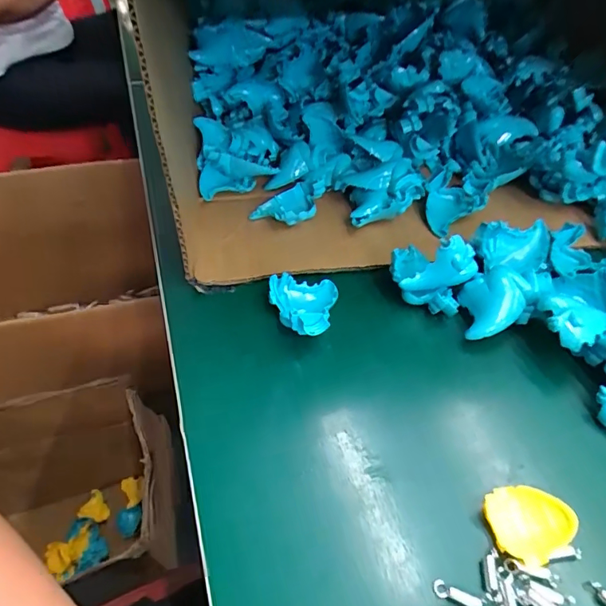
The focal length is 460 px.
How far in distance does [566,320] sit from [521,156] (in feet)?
0.755

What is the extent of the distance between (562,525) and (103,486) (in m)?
0.919

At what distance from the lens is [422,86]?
490 mm

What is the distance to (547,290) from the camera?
1.124 ft

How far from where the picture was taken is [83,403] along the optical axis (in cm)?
71.9

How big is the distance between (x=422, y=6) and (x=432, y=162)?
0.218 metres

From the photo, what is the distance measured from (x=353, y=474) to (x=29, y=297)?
1.129m

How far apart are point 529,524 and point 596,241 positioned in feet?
0.956

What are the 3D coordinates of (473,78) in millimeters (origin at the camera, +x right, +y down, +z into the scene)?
(189, -249, 513)

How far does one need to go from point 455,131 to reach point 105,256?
91.3 cm

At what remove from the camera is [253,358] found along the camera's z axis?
0.416 m

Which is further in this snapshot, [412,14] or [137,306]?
[137,306]

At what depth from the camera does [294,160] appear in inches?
19.29

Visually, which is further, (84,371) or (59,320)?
(84,371)

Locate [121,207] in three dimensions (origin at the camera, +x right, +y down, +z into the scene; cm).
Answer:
(-41.9, -22.0, 106.7)

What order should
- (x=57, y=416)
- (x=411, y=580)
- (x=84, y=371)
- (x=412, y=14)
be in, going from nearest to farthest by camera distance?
1. (x=411, y=580)
2. (x=412, y=14)
3. (x=57, y=416)
4. (x=84, y=371)

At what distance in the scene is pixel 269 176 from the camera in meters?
0.479

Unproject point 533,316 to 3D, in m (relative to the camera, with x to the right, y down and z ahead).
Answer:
(0.178, 0.010, 0.358)

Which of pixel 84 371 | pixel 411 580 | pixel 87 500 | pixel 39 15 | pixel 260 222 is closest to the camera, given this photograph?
pixel 411 580

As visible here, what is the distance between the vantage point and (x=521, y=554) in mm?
245

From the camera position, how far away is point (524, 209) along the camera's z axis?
18.19 inches

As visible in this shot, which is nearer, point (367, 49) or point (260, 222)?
point (260, 222)

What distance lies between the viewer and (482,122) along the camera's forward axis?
0.502m
